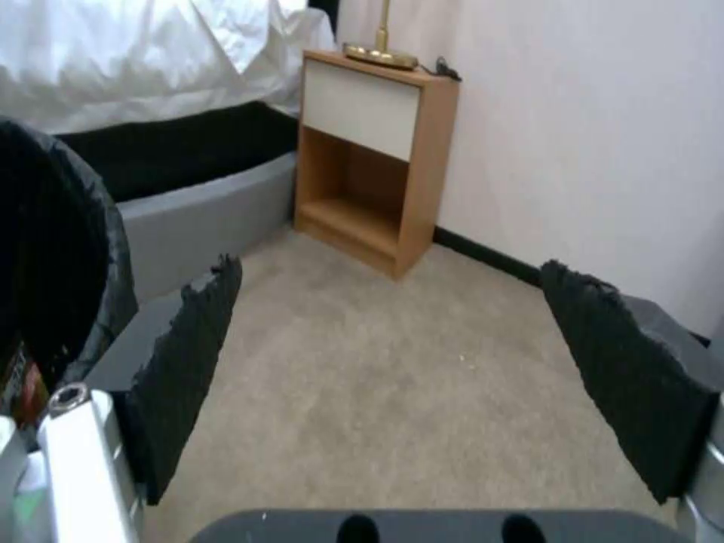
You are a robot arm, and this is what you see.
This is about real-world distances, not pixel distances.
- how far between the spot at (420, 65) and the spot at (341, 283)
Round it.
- I get 59 cm.
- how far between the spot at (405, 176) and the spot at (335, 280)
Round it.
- I get 44 cm.
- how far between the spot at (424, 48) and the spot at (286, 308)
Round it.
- I get 81 cm.
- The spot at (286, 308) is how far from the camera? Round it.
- I'd estimate 92 cm.
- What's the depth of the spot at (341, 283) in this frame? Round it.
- Maybe 105 cm.
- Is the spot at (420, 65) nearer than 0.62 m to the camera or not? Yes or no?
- No
